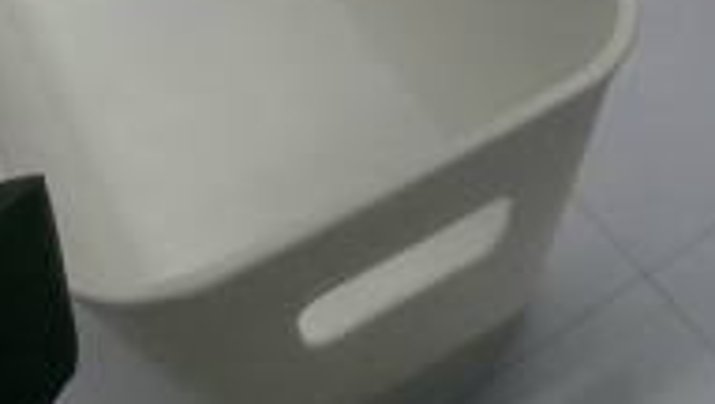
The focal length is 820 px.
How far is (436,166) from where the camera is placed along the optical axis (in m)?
0.110

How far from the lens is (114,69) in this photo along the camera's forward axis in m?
0.252

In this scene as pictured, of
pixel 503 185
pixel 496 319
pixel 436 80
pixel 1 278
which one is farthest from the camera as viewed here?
pixel 436 80

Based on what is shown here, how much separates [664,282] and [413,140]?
7.7 centimetres

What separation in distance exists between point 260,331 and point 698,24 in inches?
7.17

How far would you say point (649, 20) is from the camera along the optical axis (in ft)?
0.802

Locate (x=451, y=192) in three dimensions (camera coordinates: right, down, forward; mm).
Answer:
(14, -1, 117)

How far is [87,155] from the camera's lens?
0.234 m

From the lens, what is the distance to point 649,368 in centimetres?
18.7

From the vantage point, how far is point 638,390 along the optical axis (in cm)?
18.4

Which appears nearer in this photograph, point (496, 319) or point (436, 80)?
point (496, 319)

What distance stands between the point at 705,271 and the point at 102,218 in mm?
156

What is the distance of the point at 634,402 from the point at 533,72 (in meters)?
0.081

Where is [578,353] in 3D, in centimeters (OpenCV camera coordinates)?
(5.4, 3.7, 19.1)

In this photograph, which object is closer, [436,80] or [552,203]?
[552,203]

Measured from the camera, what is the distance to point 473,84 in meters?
0.191

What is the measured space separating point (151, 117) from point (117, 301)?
15.9 cm

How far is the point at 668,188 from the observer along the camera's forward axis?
212 mm

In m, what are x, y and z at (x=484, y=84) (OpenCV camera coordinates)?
(0.029, -0.026, 0.186)

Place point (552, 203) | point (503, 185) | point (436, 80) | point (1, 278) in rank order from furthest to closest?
point (436, 80), point (552, 203), point (503, 185), point (1, 278)

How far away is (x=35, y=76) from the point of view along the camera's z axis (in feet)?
0.809

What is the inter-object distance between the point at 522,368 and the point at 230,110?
0.365 ft

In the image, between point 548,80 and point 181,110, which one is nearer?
point 548,80
